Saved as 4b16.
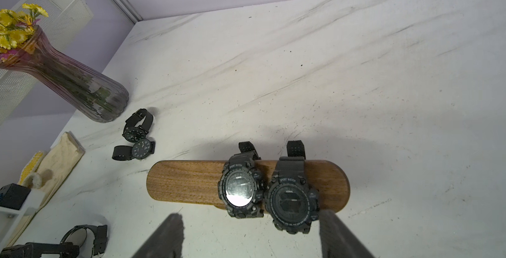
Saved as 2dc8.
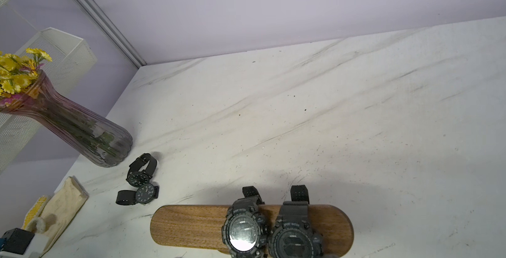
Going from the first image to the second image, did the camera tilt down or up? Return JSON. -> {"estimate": "up"}
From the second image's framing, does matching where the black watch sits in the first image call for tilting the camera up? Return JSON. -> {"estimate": "no"}
